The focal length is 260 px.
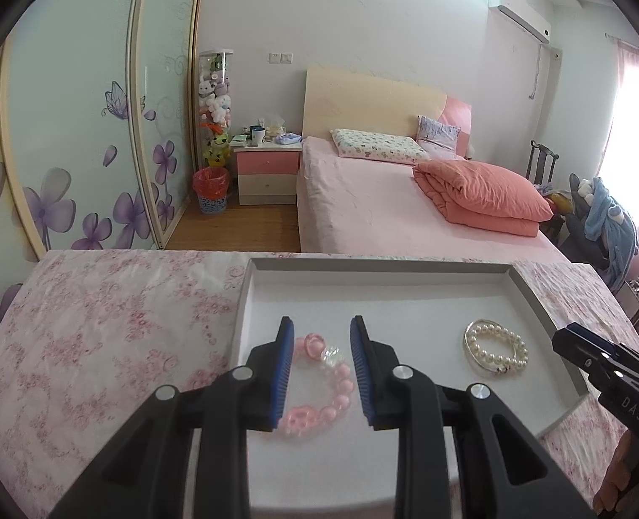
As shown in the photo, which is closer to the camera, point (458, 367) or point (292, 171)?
point (458, 367)

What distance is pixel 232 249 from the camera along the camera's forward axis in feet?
4.77

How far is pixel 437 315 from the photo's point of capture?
0.24m

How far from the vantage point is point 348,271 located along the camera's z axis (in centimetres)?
25.4

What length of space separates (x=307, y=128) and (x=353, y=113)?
0.37m

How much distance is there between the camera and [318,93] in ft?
5.35

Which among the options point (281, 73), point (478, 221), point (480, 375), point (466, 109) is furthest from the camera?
point (466, 109)

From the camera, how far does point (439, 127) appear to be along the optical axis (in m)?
1.73

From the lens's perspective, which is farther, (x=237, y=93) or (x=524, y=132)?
(x=524, y=132)

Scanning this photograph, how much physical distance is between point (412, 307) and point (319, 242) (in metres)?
0.70

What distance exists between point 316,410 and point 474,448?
0.427ft

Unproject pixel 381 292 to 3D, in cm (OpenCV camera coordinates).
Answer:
(6.3, 3.3, 25.8)

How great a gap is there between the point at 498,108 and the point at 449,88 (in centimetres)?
65.2

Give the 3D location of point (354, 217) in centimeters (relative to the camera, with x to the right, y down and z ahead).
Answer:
(13.5, -16.5, 99.4)

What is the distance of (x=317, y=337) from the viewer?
0.20 m

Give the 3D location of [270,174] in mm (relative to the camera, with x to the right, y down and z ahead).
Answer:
(-341, -590, 1712)

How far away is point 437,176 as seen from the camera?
3.916 ft

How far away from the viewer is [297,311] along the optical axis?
0.23m

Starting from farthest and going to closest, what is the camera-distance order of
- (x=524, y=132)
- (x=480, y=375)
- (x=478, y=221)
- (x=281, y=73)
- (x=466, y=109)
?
(x=524, y=132), (x=466, y=109), (x=281, y=73), (x=478, y=221), (x=480, y=375)

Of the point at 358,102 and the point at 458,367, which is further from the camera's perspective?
the point at 358,102

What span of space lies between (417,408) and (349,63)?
2145 millimetres

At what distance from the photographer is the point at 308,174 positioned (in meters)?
1.39

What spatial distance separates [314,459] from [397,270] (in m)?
0.20
